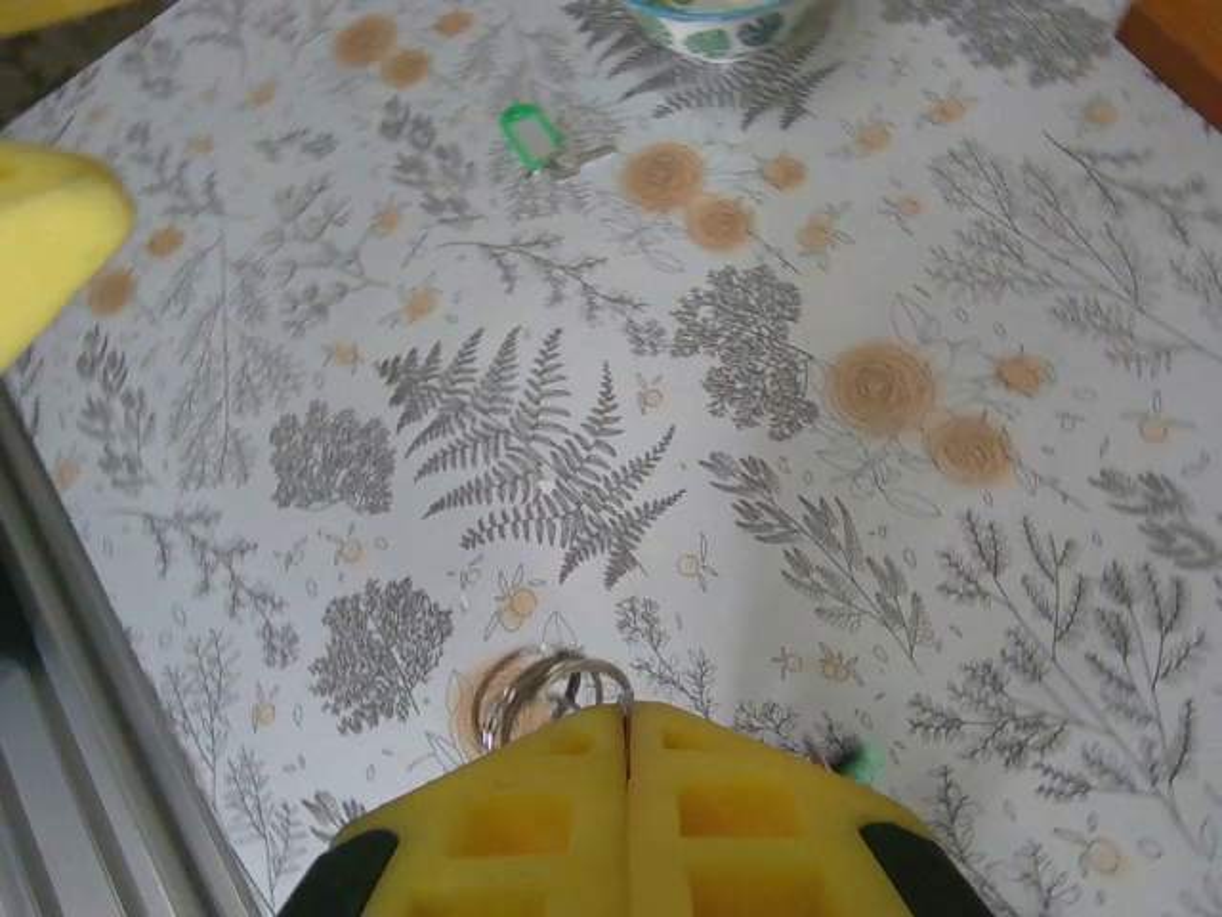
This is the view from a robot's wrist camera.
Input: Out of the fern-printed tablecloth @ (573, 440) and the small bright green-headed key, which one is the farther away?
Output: small bright green-headed key
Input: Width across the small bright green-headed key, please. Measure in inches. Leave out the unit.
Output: 1.0
